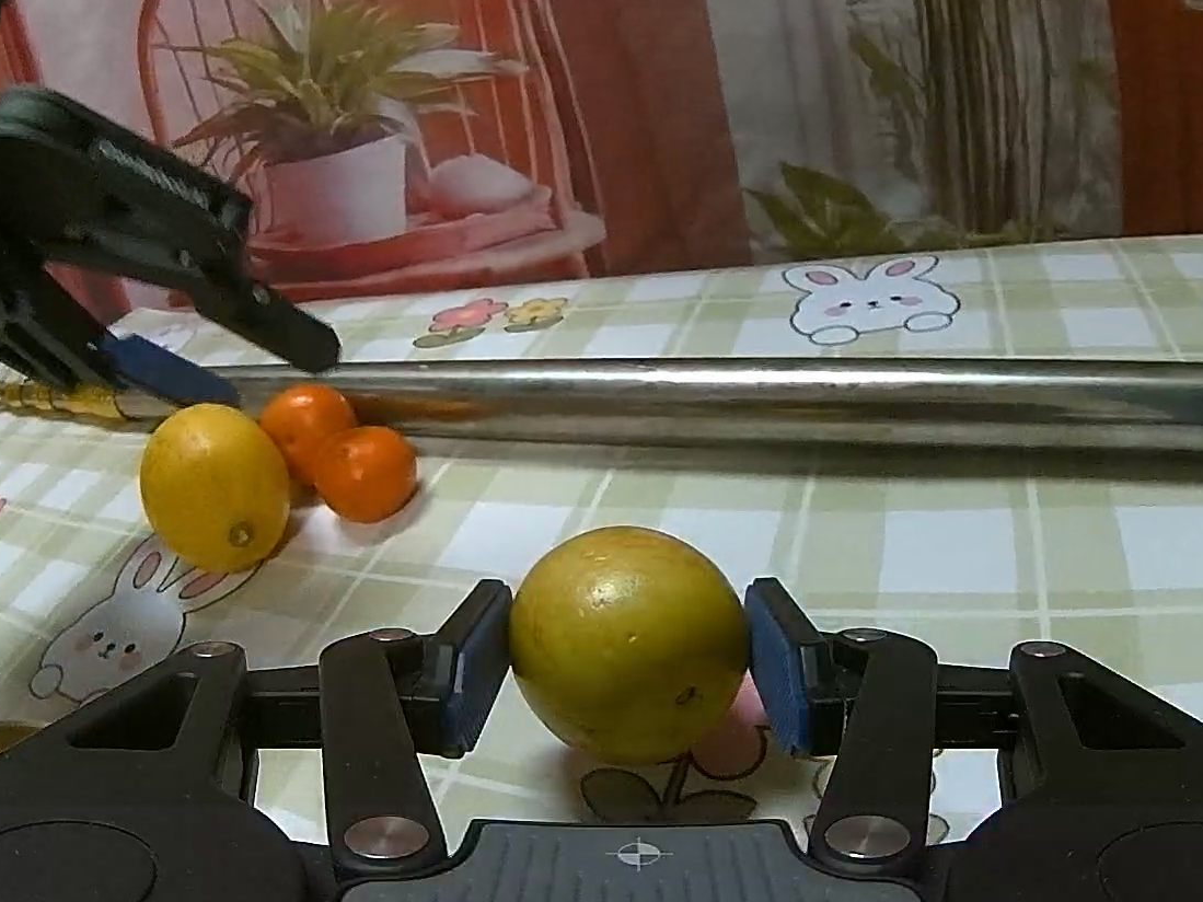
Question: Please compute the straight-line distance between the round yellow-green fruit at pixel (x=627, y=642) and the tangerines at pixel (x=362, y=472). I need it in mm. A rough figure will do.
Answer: ~163 millimetres.

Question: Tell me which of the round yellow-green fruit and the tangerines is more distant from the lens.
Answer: The tangerines.

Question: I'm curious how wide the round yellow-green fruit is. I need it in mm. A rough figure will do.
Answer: ~41 millimetres.

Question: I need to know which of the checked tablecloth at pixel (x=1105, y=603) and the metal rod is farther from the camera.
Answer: The metal rod.

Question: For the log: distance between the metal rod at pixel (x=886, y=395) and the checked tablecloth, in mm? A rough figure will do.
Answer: ~87 millimetres.

